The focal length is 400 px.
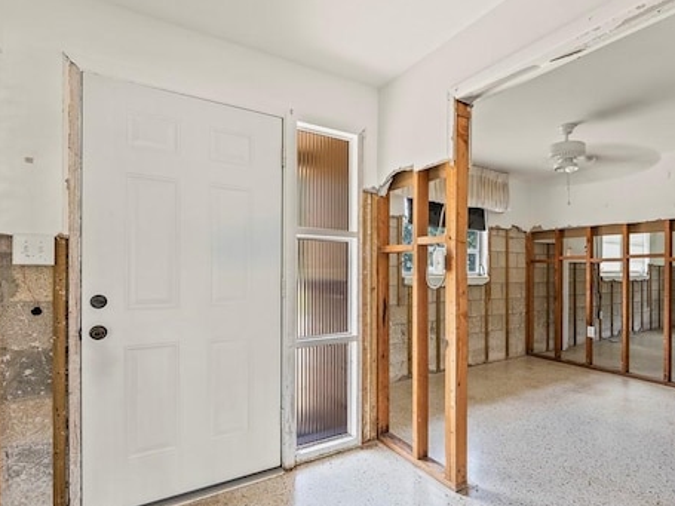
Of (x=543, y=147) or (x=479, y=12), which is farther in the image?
(x=543, y=147)

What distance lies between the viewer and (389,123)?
2.67 metres

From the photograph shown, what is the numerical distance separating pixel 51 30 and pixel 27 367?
152 centimetres

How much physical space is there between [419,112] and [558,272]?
3.73 m

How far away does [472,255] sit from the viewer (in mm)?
5056

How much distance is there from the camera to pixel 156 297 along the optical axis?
2150 millimetres

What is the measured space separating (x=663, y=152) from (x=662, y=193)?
1.49 feet

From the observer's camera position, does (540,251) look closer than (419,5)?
No

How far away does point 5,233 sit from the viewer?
1.91 metres

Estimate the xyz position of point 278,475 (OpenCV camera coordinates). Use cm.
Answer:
(-33, 130, 235)

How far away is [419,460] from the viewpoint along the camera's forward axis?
2.38 m

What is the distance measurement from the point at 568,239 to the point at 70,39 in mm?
5817

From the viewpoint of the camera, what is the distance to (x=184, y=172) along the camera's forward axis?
223cm

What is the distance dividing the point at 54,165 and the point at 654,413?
4521 millimetres

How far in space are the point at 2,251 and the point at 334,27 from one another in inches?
73.7

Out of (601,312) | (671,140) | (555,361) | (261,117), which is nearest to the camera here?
(261,117)

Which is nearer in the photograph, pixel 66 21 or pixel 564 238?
pixel 66 21

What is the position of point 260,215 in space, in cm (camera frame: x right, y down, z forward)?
(-43, -21, 239)

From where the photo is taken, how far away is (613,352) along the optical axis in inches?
205

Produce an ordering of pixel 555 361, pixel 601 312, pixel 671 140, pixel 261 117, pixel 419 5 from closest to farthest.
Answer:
pixel 419 5 < pixel 261 117 < pixel 671 140 < pixel 555 361 < pixel 601 312

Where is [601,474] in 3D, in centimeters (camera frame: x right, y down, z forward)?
(160, 134, 217)

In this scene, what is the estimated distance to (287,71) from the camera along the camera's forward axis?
2.50m

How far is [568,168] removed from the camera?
3.46 meters
